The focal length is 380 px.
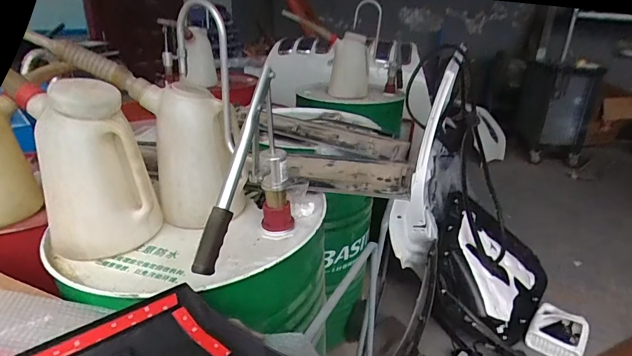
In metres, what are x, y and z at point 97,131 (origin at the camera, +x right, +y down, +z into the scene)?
(-0.372, -0.080, 0.656)

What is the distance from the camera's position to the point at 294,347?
0.569m

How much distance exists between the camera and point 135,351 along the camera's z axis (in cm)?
48.9

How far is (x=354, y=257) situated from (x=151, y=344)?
1.055 meters

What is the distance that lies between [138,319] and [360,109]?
1515 mm

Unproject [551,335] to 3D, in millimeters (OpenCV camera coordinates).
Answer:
(1075, 716, 1755)

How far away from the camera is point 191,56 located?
196.5 centimetres

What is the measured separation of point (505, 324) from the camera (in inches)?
68.34

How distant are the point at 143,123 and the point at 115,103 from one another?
757 millimetres

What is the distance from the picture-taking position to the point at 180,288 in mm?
563

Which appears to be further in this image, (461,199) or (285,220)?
(461,199)

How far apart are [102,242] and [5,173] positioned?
0.431 m

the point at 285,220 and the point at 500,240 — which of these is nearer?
the point at 285,220

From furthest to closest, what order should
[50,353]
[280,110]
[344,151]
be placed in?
1. [280,110]
2. [344,151]
3. [50,353]

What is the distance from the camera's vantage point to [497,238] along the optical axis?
2.062 m

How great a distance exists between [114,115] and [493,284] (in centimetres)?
178.4

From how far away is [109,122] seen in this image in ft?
2.173

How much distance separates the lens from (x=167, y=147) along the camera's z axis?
2.525 ft

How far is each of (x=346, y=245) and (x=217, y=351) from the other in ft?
3.192

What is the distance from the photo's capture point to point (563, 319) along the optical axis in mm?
1858

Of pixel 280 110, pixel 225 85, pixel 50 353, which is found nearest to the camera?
pixel 50 353

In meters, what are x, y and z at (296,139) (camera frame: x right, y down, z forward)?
(-0.065, -0.128, 1.288)

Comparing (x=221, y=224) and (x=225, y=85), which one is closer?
(x=221, y=224)
